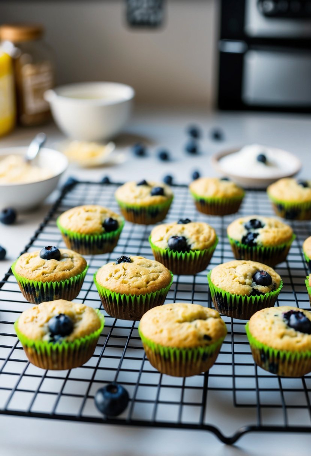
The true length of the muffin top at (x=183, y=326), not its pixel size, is 66 millimetres.
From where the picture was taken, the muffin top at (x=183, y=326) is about 608 millimetres away.
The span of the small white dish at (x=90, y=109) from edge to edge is 107 millimetres.
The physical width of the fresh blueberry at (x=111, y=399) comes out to 22 millimetres.
